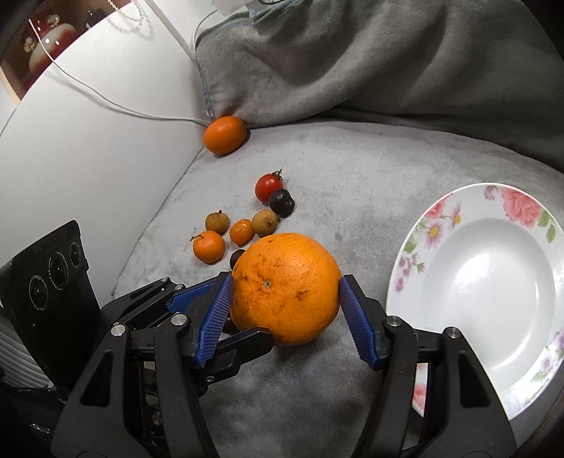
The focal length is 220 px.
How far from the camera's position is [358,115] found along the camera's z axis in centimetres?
26.0

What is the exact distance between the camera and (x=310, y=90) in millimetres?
253

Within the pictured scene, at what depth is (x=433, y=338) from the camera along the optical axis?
6.3cm

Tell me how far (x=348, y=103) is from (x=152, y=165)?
355 millimetres

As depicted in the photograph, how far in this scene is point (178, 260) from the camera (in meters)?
0.264

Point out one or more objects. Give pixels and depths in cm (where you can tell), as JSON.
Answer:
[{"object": "red tomato", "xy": [269, 187], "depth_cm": 23.3}, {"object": "mandarin", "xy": [209, 247], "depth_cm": 22.3}, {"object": "plain grey plush blanket", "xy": [353, 169], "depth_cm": 22.1}, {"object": "large orange", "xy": [286, 287], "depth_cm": 10.8}, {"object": "flowered white plate", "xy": [437, 218], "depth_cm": 12.9}, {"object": "white china plate", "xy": [494, 359]}]

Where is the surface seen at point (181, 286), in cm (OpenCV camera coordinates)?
(-8.0, 5.0, 14.9)

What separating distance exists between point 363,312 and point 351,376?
3.19 inches

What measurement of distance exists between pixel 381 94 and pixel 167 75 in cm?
38.0

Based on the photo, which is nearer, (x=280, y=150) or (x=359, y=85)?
(x=359, y=85)

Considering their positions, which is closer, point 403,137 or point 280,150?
point 403,137

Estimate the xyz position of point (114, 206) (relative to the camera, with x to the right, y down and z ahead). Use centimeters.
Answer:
(-31.0, -2.8, 30.7)

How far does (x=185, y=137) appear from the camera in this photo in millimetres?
387

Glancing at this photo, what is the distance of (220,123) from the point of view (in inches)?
12.84

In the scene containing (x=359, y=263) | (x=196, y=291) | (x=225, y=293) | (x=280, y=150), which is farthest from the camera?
(x=280, y=150)

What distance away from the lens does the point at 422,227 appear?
0.426 feet

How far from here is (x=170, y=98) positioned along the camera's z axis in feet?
1.085

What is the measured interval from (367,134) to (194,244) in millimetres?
242
